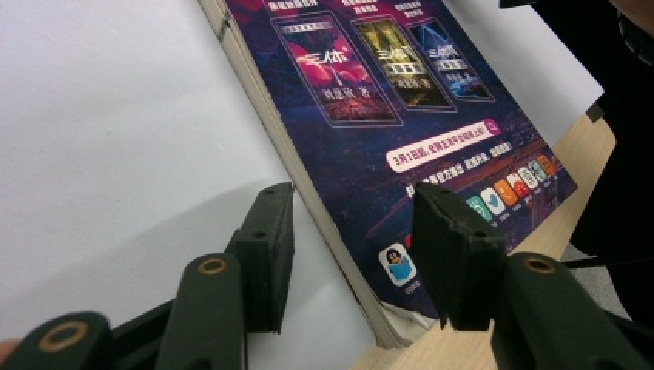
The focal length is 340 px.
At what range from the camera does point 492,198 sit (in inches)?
6.35

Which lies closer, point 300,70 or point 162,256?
point 162,256

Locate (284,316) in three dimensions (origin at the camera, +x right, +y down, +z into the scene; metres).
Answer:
(-0.012, 0.039, 0.100)

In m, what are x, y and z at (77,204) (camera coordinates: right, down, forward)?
(-0.066, 0.005, 0.088)

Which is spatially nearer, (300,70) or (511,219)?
(300,70)

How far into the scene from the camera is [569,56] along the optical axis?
363 mm

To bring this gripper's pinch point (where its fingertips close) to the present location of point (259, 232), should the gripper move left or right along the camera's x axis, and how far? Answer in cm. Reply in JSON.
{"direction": "left", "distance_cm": 2.4}

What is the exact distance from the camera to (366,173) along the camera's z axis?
13.1 centimetres

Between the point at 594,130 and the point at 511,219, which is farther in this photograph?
the point at 594,130

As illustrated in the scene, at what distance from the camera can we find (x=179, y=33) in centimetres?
13.0

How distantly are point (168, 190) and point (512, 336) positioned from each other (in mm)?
96

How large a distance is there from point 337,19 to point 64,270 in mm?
154

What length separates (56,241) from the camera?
83 mm

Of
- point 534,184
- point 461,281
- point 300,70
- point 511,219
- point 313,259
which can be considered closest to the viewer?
point 461,281

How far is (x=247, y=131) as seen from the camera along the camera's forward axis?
125mm

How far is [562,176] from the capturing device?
205 millimetres

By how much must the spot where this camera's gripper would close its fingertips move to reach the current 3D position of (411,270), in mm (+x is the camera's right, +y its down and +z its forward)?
(20, 22, 4)

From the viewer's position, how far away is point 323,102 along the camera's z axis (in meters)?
0.137

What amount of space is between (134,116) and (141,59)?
0.081ft

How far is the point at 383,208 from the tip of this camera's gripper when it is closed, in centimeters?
1.7

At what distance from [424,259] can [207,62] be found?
0.108 m

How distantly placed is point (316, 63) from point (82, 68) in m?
0.085

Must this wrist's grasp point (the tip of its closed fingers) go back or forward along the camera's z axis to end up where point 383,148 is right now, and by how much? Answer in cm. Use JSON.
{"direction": "forward", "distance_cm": 2.8}

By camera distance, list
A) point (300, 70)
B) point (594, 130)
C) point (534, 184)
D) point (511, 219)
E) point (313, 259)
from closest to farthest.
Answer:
point (313, 259) < point (300, 70) < point (511, 219) < point (534, 184) < point (594, 130)

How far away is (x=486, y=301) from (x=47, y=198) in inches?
4.36

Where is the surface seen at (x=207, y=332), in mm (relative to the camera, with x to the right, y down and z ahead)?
(-18, 22, 51)

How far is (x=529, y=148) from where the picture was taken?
20.3cm
